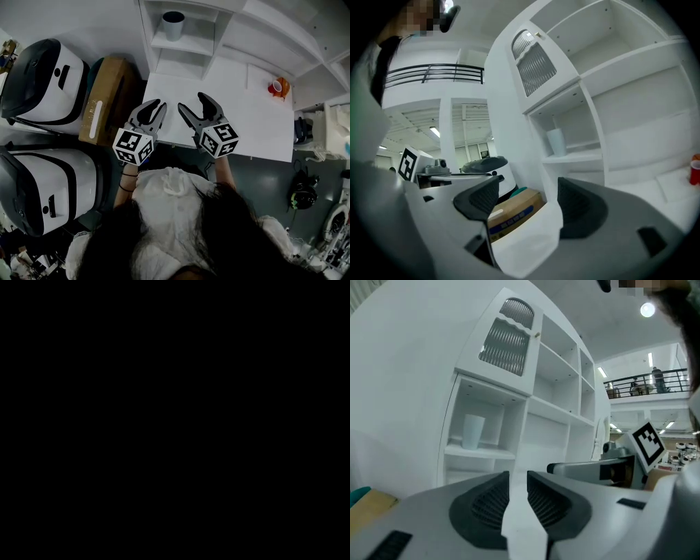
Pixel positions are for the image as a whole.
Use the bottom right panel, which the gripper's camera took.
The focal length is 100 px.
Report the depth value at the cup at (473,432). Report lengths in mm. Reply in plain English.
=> The cup at (473,432) sits about 322 millimetres away.
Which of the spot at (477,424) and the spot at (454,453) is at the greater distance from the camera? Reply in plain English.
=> The spot at (477,424), by depth.
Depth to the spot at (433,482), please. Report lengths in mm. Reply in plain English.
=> Approximately 224 millimetres.
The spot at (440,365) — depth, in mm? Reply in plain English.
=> It's 257 millimetres away.
